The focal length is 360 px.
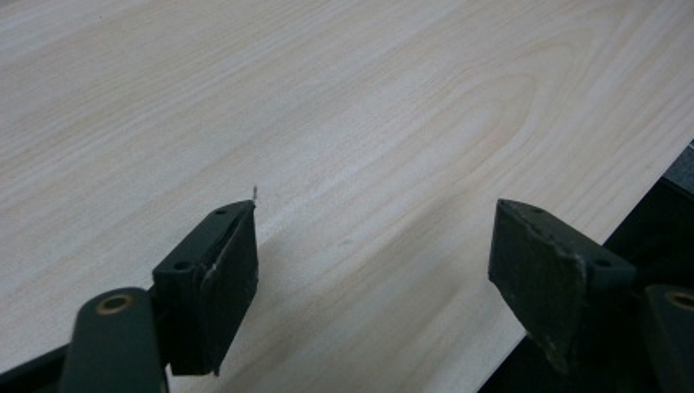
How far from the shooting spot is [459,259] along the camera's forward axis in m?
0.118

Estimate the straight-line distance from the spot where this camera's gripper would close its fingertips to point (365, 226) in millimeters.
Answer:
9

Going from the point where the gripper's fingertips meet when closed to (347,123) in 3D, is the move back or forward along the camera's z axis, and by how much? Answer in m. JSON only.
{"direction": "forward", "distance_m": 0.023}

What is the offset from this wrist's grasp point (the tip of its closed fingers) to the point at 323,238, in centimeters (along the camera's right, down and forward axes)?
(-1.8, 0.7, 0.4)

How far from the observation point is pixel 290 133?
5.16 inches

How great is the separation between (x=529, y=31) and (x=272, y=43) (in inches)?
4.67

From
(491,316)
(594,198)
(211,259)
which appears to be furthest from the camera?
(594,198)

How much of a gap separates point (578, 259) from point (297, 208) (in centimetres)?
8.1

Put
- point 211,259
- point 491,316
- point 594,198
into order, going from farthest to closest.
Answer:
point 594,198
point 491,316
point 211,259

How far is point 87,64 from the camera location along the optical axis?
0.442ft

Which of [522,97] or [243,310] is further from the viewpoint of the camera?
[522,97]

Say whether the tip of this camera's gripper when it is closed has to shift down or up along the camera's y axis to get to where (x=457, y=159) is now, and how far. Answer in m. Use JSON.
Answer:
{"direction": "up", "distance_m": 0.020}

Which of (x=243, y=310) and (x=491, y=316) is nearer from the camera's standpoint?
(x=243, y=310)

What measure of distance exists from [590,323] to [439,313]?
5.1 cm

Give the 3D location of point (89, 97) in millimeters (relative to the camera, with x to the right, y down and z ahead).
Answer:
(-94, -36, 129)

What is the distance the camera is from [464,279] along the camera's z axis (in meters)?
0.116

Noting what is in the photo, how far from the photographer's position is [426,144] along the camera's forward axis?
13.5 centimetres

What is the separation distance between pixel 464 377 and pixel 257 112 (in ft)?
0.370

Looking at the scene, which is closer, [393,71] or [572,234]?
[572,234]

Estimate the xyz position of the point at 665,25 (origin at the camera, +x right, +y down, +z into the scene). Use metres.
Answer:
(0.158, -0.084, 0.174)

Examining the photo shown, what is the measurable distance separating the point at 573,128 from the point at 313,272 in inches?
4.76

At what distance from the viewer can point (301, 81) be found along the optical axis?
14.1 cm

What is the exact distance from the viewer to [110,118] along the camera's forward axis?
12.7 cm

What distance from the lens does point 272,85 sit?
0.138 m

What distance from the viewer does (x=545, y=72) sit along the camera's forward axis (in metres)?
0.156

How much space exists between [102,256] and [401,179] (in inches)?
3.95

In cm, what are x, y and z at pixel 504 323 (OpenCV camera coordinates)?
(5.1, 4.0, 11.1)
